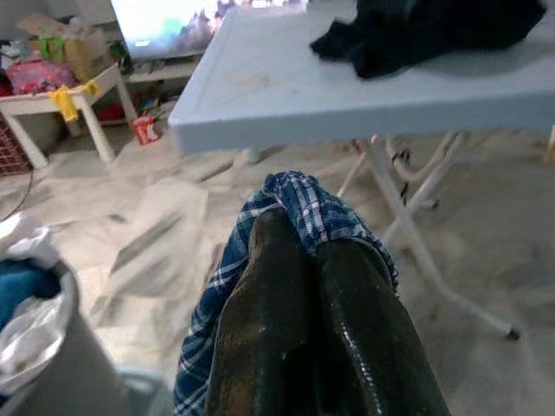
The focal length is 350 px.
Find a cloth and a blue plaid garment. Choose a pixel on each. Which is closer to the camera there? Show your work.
Cloth: at (392, 35), depth ≈ 44.9 cm
Blue plaid garment: at (321, 217), depth ≈ 7.6 cm
Compare the depths: 7.6 < 44.9
Answer: blue plaid garment
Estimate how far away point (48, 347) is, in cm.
35.9
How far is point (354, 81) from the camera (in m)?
0.467
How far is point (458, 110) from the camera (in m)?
0.408
